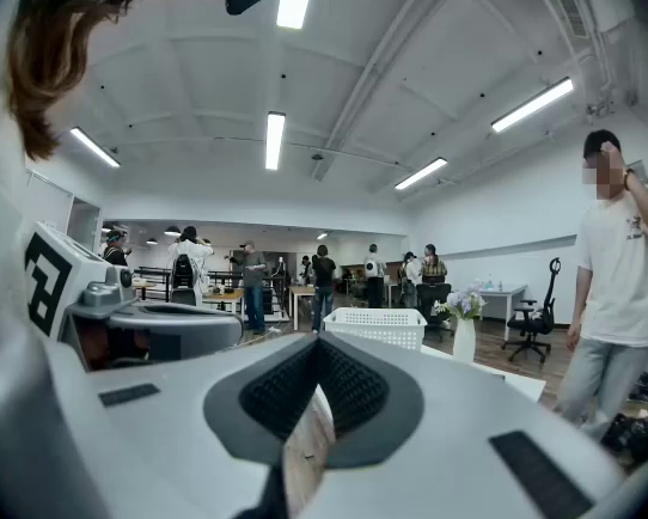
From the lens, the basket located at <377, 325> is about 57 centimetres away.
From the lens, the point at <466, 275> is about 347 centimetres away.
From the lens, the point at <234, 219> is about 365 centimetres away.
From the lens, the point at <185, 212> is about 330 centimetres away.
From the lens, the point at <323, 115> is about 240 centimetres away.
